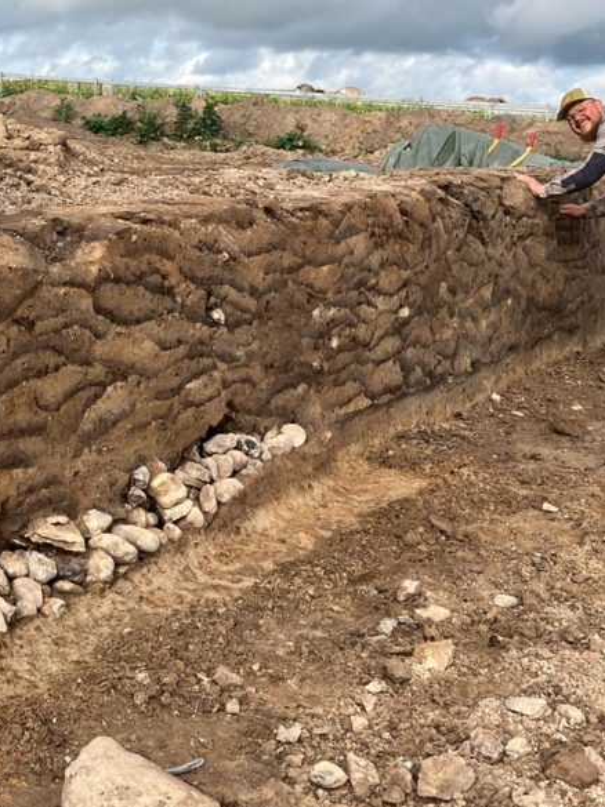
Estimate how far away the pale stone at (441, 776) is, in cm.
251.2
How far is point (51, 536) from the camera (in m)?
3.322
